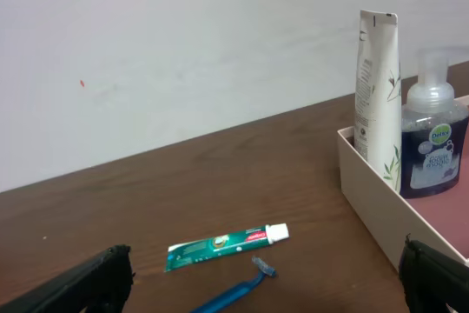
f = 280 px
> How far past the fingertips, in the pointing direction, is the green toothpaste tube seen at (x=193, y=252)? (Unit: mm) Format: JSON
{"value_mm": 169}
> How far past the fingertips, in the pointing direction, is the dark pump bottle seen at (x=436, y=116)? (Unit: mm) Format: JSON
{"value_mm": 201}
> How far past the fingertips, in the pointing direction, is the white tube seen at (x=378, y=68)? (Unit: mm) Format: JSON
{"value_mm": 172}
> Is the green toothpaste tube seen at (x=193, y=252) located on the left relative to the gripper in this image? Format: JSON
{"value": true}
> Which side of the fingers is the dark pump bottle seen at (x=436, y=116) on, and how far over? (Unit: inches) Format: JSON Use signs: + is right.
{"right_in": 7.0}
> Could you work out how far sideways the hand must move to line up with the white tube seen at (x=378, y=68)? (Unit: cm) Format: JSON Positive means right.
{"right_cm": 9.9}
